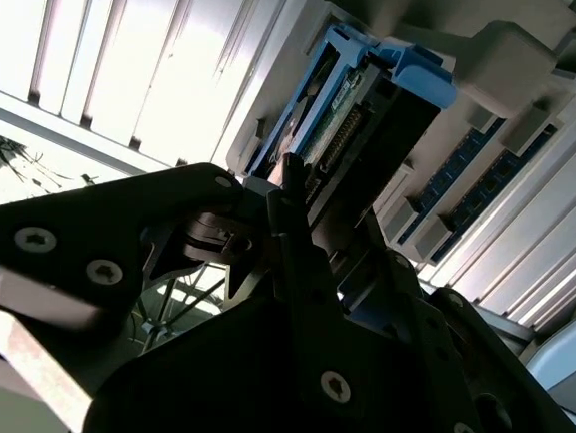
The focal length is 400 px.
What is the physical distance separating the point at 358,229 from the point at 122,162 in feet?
0.833

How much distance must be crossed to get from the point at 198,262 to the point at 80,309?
4.6cm

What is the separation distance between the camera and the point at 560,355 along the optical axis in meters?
0.393

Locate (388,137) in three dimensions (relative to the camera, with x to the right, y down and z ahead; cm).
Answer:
(3.0, -2.4, 12.1)

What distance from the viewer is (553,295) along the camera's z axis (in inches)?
15.72

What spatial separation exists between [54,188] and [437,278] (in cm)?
124.3

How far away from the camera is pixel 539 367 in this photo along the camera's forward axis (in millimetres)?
401

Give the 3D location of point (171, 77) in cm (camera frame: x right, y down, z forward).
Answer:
(-8.6, -10.3, 29.4)

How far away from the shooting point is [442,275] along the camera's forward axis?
387 mm

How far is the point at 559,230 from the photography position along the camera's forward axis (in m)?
0.363

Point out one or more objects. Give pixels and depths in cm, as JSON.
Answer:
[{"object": "disk", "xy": [349, 104], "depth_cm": 13.6}, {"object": "holder", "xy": [507, 64], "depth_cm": 15.2}]

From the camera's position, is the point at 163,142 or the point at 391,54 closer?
the point at 391,54

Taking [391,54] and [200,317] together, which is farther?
[200,317]

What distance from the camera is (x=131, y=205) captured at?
0.088 metres

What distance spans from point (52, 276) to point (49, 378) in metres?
0.017

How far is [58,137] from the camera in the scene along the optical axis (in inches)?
12.36

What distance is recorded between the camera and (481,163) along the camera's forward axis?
0.321m

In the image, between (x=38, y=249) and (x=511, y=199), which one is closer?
(x=38, y=249)
